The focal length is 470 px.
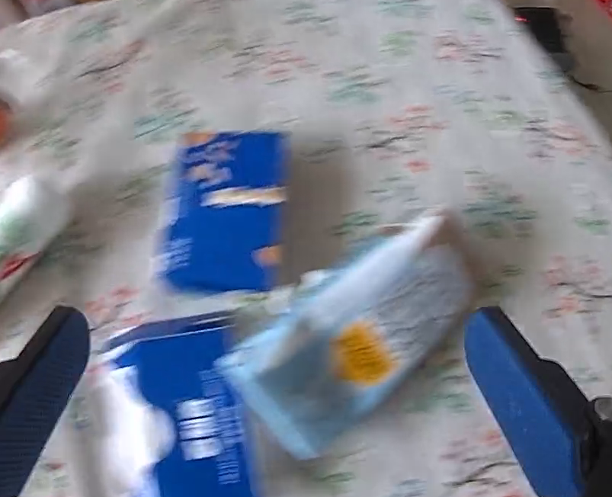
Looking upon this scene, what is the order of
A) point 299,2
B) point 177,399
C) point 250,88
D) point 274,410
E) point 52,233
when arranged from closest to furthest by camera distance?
point 274,410 → point 177,399 → point 52,233 → point 250,88 → point 299,2

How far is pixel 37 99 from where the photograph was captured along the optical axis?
0.292 meters

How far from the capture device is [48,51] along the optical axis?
1.027ft

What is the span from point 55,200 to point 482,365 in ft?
0.727

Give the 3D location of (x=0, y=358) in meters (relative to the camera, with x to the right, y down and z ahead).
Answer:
(-0.164, 0.067, 0.213)

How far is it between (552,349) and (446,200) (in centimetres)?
10.8

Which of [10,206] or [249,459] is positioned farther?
[10,206]

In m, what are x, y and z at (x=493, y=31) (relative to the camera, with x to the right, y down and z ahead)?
(0.160, -0.175, 0.339)

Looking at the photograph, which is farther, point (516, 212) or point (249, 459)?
point (516, 212)

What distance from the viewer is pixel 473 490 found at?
0.198 m

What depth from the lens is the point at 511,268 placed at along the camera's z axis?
0.251 m

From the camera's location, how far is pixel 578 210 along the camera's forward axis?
267mm

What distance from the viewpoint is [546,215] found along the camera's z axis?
0.265 m

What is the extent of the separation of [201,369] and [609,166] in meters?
0.296

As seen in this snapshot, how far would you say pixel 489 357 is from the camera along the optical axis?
0.341 feet

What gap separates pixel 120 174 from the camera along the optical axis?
0.890 ft

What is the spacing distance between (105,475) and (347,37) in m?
0.330

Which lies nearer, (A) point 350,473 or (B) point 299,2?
(A) point 350,473

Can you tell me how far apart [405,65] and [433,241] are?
0.569ft

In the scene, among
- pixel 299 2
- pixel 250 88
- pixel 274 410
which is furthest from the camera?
pixel 299 2

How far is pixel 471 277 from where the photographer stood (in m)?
0.248

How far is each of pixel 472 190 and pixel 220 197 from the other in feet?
0.493

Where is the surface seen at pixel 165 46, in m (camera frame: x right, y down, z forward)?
(-0.107, -0.152, 0.320)
